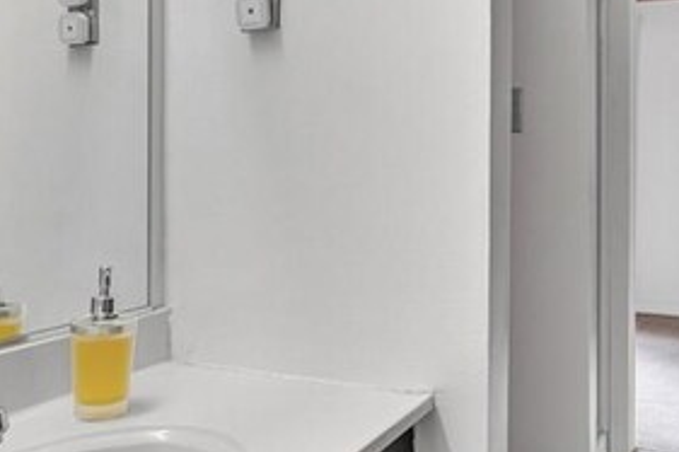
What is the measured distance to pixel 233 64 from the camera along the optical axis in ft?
4.45

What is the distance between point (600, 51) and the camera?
2801mm

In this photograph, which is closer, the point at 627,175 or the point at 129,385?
the point at 129,385

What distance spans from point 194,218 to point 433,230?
1.47ft

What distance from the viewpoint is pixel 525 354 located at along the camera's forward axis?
198cm

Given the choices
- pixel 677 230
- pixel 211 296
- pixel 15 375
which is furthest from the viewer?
pixel 677 230

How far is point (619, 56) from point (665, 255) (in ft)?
10.7

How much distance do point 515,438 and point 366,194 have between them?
3.43ft

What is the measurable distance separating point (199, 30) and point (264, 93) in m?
0.18

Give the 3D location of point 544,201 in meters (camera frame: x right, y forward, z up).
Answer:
(0.50, 1.90, 0.06)

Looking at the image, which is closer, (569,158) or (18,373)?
(18,373)

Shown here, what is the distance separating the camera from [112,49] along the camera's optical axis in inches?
53.3

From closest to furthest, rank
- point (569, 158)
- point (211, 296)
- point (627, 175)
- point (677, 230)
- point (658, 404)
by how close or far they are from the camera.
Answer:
point (211, 296), point (569, 158), point (627, 175), point (658, 404), point (677, 230)

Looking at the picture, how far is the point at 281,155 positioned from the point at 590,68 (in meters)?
0.96

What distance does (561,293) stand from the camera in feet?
6.30

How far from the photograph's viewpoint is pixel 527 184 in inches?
75.2

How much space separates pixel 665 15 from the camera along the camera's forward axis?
18.2 feet

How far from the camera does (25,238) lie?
49.5 inches

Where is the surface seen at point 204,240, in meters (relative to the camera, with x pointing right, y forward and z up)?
(-0.23, 1.40, -0.02)

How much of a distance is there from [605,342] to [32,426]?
227 cm

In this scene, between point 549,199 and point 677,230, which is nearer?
point 549,199

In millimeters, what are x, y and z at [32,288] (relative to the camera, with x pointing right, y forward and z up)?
(-473, 1259, -95)

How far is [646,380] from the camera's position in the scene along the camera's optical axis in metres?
4.15
